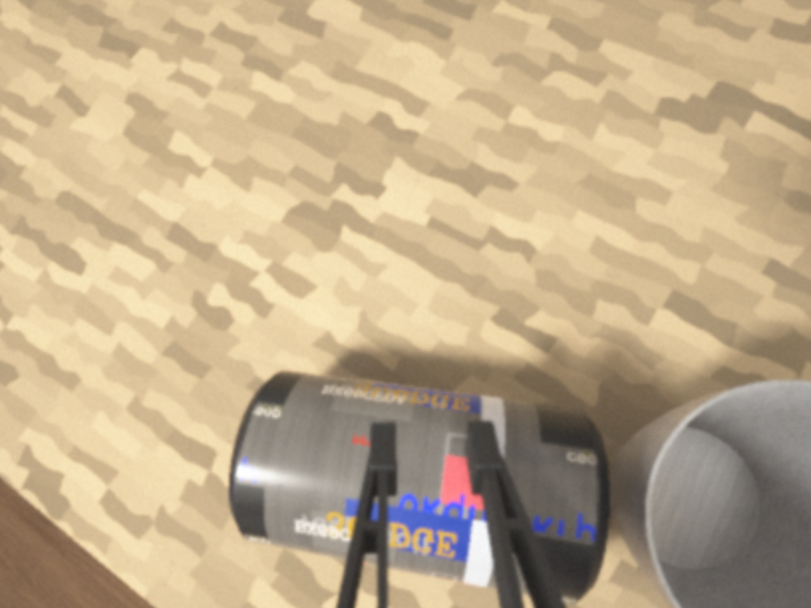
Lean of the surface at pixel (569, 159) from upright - 90 deg
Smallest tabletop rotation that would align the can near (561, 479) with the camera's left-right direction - 7 deg
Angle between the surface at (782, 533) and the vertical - 14 deg
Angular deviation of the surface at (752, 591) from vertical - 12 deg
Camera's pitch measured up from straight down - 15 deg
